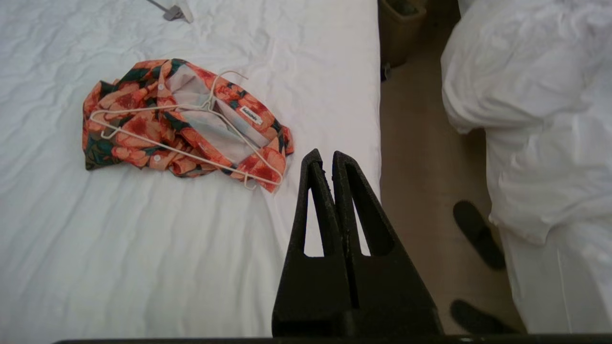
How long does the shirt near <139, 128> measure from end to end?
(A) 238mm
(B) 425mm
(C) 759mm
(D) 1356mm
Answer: B
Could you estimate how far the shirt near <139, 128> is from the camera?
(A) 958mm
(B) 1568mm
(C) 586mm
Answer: C
